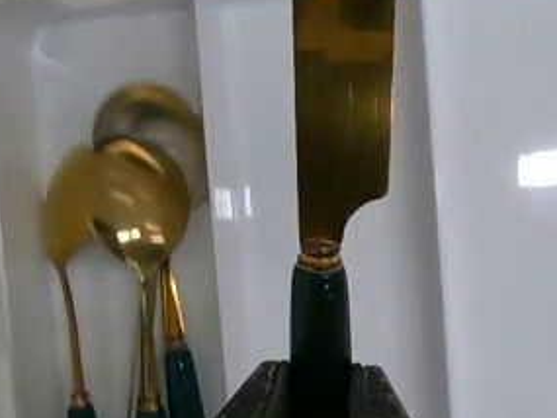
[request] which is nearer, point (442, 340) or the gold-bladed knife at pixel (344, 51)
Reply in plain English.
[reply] Of point (442, 340) and the gold-bladed knife at pixel (344, 51), the lower depth value goes to the gold-bladed knife at pixel (344, 51).
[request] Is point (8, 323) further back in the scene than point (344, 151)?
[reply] yep
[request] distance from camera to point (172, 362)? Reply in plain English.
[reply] From where the picture was taken, point (172, 362) is about 0.298 m away.
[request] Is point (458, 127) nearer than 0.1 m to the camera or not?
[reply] nope
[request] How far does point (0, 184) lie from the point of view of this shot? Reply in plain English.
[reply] Point (0, 184) is at a depth of 0.323 m.
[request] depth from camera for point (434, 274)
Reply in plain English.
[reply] Point (434, 274) has a depth from the camera of 0.293 m.
